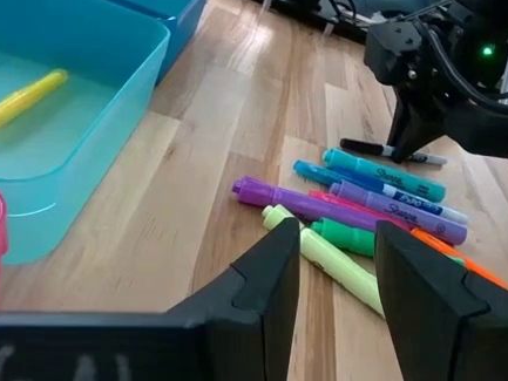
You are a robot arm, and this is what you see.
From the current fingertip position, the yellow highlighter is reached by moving 20 centimetres left, 2 centimetres up and 15 centimetres forward.
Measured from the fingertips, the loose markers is 20 centimetres away.
